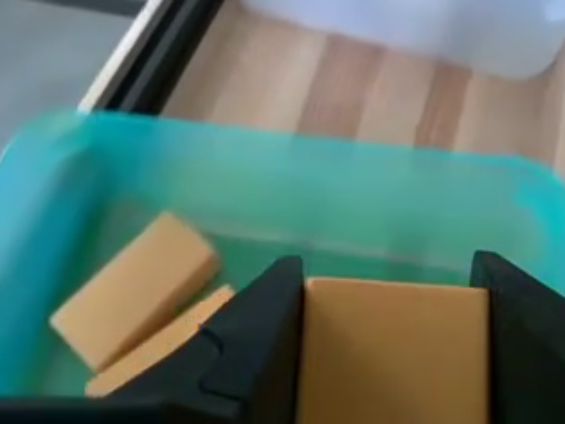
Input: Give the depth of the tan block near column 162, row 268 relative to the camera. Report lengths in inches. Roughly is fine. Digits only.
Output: 9
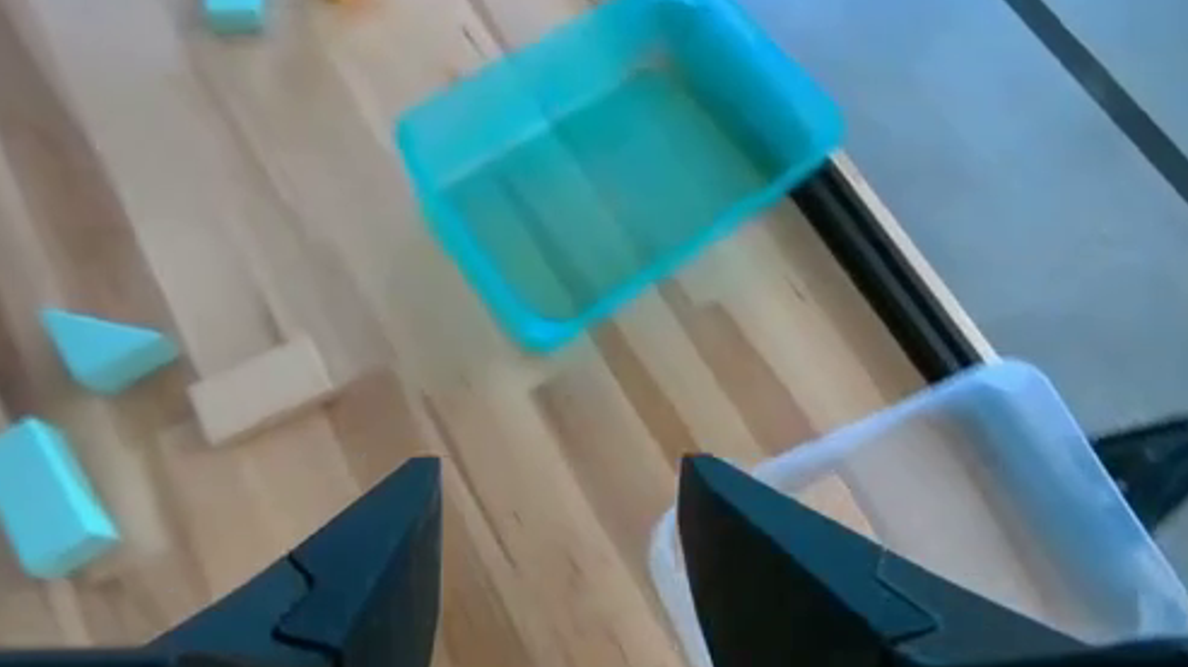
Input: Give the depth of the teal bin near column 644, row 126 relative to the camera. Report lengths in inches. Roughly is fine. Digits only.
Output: 17
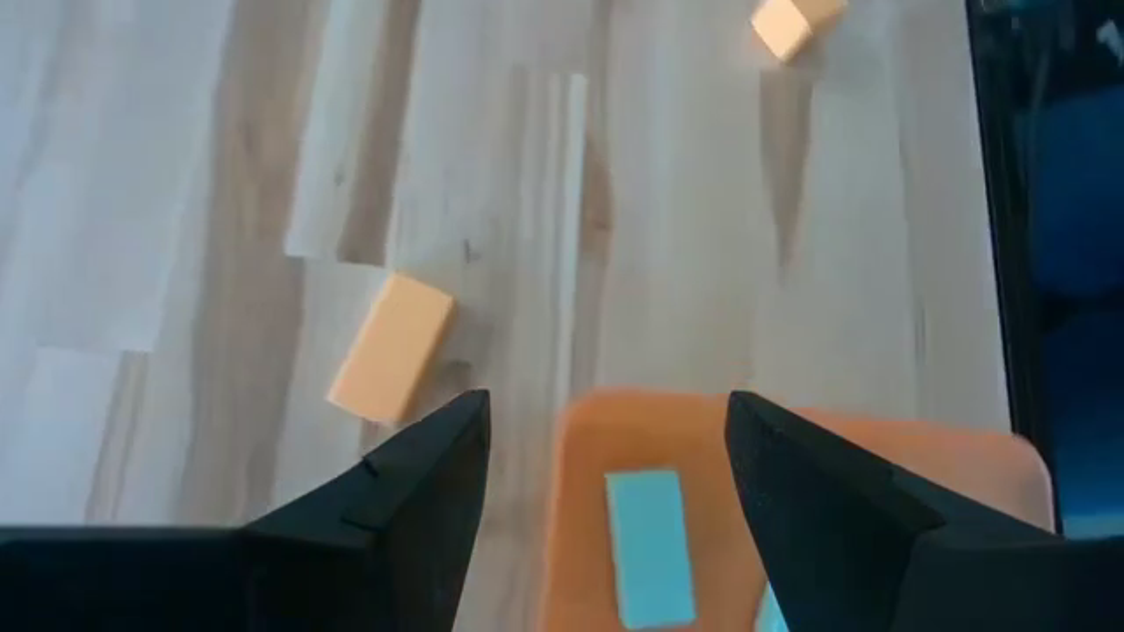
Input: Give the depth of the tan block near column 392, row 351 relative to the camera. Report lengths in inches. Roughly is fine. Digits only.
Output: 9
